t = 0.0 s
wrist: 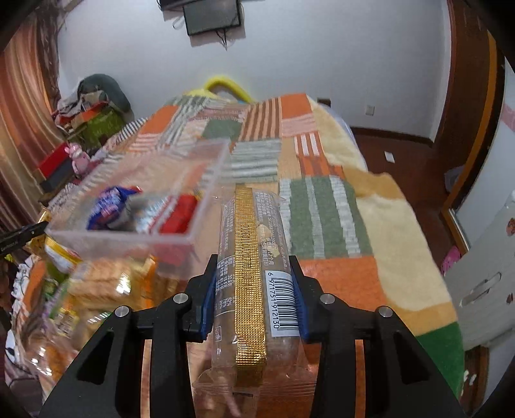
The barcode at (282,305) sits 8.0 cm from the camera.
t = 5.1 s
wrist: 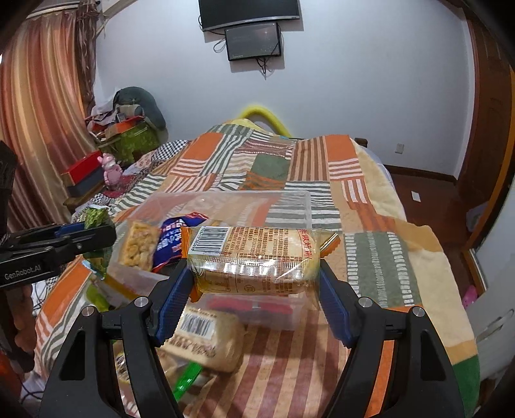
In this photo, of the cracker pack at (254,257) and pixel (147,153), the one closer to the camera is the cracker pack at (254,257).
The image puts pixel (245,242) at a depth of 11.0 cm.
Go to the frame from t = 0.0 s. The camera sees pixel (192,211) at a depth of 22.0 cm.
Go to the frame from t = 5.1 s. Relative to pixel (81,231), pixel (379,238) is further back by 12.9 cm.
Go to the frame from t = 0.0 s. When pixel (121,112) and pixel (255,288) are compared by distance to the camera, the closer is pixel (255,288).
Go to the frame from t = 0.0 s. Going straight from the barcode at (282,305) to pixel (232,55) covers 160.6 cm.
